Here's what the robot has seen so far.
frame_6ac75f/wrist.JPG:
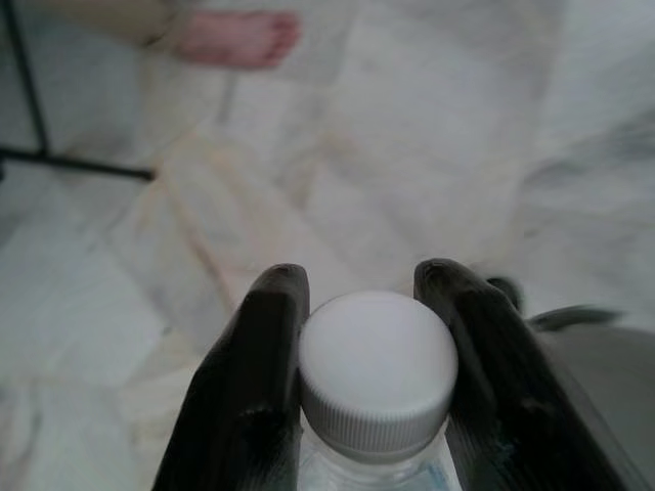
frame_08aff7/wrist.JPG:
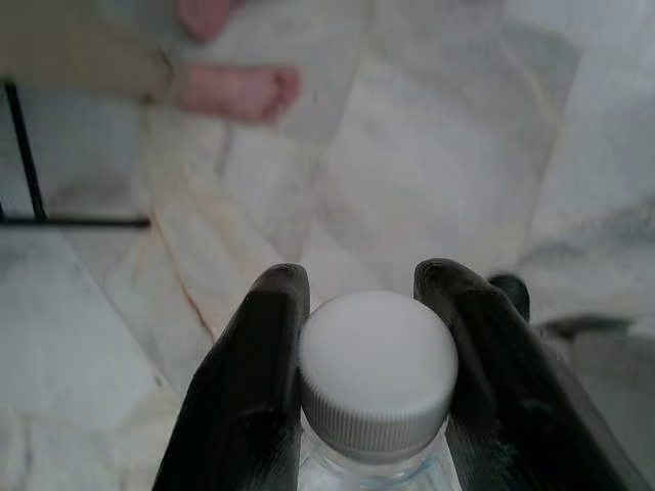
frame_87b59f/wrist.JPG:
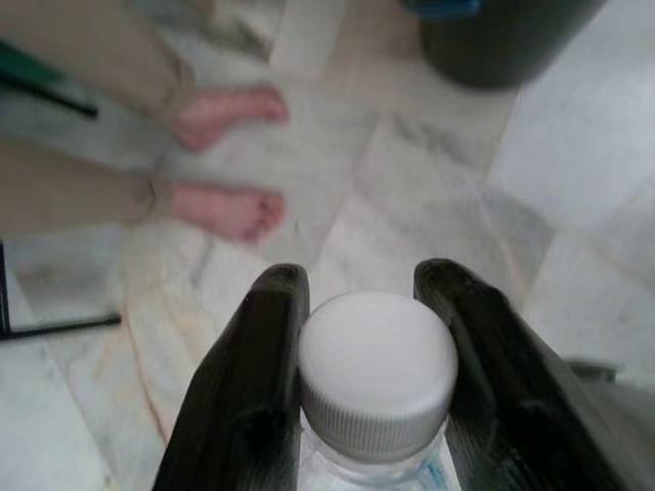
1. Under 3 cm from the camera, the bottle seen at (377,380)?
no
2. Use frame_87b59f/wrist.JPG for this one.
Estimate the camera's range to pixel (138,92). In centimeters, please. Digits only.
56.4
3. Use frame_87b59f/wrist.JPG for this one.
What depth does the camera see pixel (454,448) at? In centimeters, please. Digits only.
7.6
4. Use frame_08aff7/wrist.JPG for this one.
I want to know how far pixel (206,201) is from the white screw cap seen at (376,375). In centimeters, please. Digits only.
75.0
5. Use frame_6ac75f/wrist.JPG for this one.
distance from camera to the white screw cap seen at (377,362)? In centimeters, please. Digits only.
6.8
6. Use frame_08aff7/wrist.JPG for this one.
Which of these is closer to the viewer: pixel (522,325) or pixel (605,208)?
pixel (522,325)
